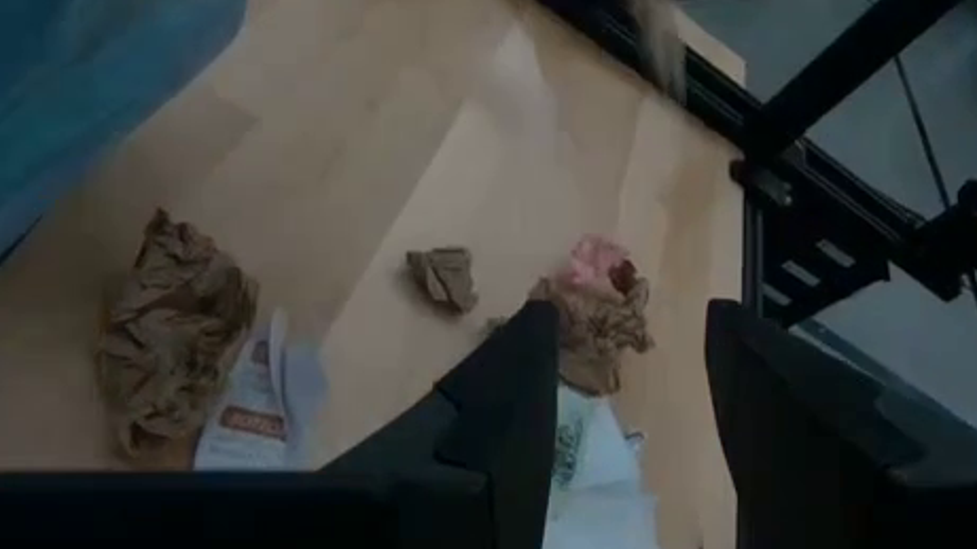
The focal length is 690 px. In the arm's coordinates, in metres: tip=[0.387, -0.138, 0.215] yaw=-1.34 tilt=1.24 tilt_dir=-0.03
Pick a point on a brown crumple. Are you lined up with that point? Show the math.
Brown crumple: at (179, 316)
Where the gripper would land, going straight down: below the image
Error right in the image ~ -0.059 m
Error up in the image ~ 0.098 m
Image right, in the arm's axes = (cos(yaw), sin(yaw)) = (cos(-1.34), sin(-1.34)) = (0.229, -0.973)
Image up, in the arm's axes = (-sin(yaw), cos(yaw)) = (0.973, 0.229)
Move = error right * image right + error up * image up = -0.059 * (0.229, -0.973) + 0.098 * (0.973, 0.229) = (0.082, 0.080) m
Goal = tip + move = (0.387, -0.138) + (0.082, 0.080) = (0.469, -0.058) m
Distance to move = sqrt(0.082**2 + 0.080**2) = 0.115 m
Lined up (within 0.02 m)? 0.115 >= 0.02, so no
